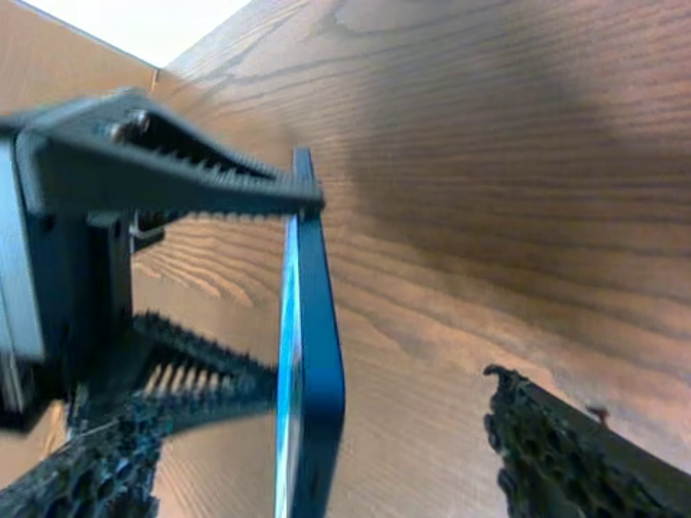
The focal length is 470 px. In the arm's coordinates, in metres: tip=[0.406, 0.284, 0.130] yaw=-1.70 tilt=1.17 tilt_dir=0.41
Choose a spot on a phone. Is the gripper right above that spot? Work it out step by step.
Phone: pixel (311, 346)
Spot straight below the gripper: (589, 463)
Gap right in the image ≈ 0.017 m (measured in the arm's xy plane; from this camera angle, the point appears left of the landing spot)
Gap up in the image ≈ 0.011 m
Image right, in the arm's axes = (cos(yaw), sin(yaw)) = (cos(-1.70), sin(-1.70)) = (-0.129, -0.992)
Image up, in the arm's axes = (-sin(yaw), cos(yaw)) = (0.992, -0.129)
Move = gap right × image right + gap up × image up = 0.017 × (-0.129, -0.992) + 0.011 × (0.992, -0.129) = (0.009, -0.018) m
Target = tip + move = (0.406, 0.284) + (0.009, -0.018) = (0.415, 0.266) m
Length of the move = √(0.009² + (-0.018)²) = 0.02012 m
Lined up (within 0.02 m)? 0.02012 ≥ 0.02, so no
